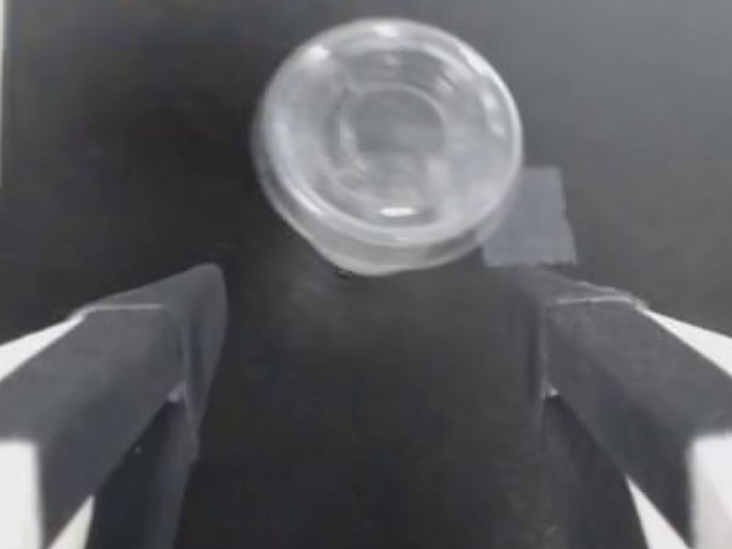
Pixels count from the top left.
(1) cup visible? Return a boolean.
Solution: true
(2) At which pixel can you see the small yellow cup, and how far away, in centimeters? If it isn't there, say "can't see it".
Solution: can't see it
